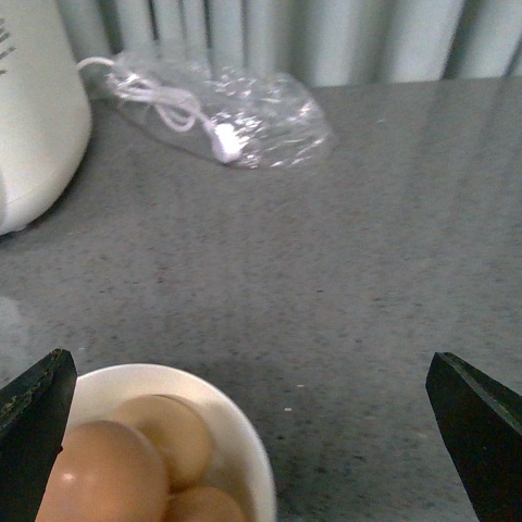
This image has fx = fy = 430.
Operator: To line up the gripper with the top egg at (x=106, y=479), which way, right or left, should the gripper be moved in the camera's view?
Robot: Left.
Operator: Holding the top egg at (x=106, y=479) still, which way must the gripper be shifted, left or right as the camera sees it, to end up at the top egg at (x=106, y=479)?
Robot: Left.
